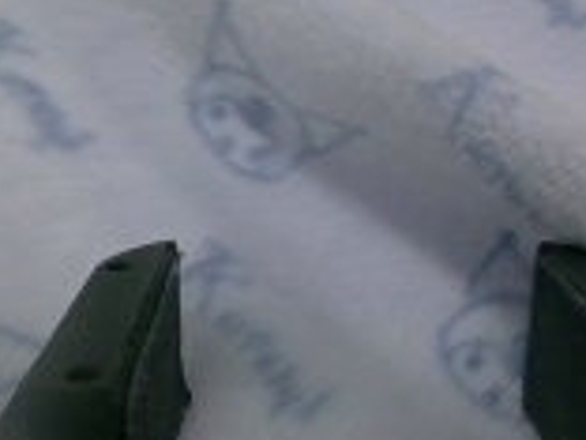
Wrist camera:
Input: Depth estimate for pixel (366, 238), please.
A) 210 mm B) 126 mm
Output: B
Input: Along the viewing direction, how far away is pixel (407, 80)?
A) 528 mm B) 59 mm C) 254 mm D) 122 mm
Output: D
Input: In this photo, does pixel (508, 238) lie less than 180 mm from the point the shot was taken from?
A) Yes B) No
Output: A
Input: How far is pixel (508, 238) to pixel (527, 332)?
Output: 15 mm.
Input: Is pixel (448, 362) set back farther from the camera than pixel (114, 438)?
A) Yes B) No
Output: A
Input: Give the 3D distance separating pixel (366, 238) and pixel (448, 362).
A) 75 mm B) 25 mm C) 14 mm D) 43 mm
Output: B
